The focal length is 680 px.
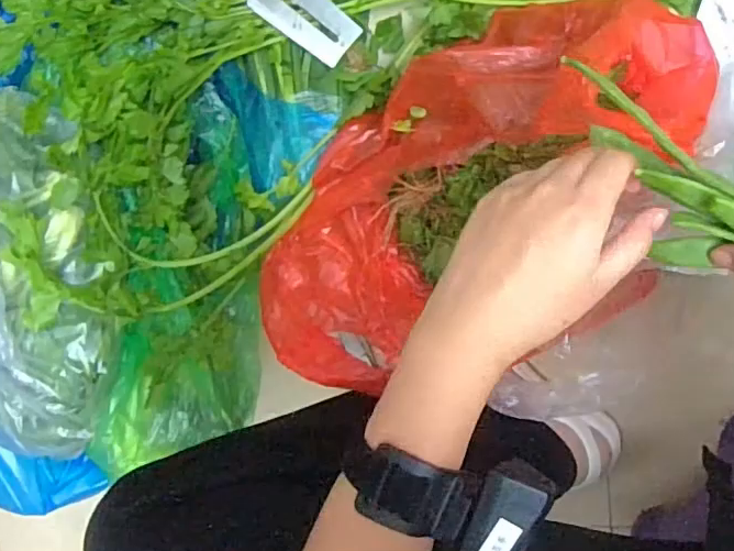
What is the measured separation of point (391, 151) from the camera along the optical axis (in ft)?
2.031

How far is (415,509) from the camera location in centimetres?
29.8

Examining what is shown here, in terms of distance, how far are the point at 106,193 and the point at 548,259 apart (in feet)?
1.628

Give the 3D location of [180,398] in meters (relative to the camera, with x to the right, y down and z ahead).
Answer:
(-0.188, 0.115, 0.643)

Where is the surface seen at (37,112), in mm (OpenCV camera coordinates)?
(-321, -148, 574)

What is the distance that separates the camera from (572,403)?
455mm

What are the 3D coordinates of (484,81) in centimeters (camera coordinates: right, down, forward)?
(8.9, -15.7, 52.8)

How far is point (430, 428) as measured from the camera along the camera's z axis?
0.306 meters

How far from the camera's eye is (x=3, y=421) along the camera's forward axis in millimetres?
665

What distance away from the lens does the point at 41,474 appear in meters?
0.762

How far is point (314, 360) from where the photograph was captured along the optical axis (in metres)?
0.587

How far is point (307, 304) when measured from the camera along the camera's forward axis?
2.195 ft

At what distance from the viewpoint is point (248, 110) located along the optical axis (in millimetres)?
732
